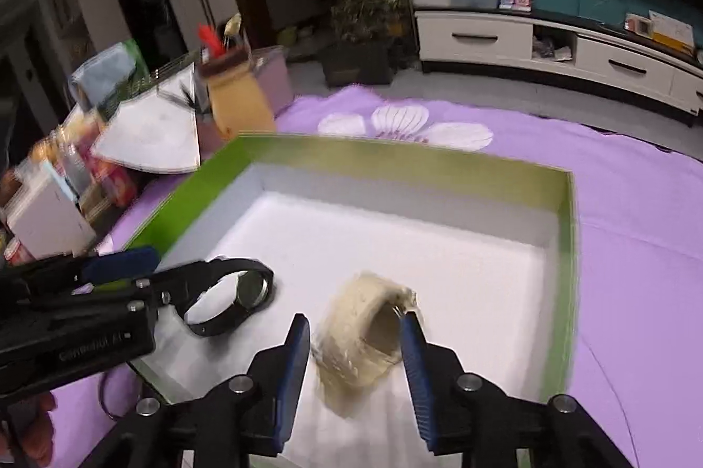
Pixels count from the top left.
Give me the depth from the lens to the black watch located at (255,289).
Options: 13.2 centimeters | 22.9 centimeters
22.9 centimeters
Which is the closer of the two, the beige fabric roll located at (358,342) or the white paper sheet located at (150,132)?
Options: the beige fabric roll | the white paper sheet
the beige fabric roll
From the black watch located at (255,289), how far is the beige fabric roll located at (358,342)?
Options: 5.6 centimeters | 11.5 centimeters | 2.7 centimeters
11.5 centimeters
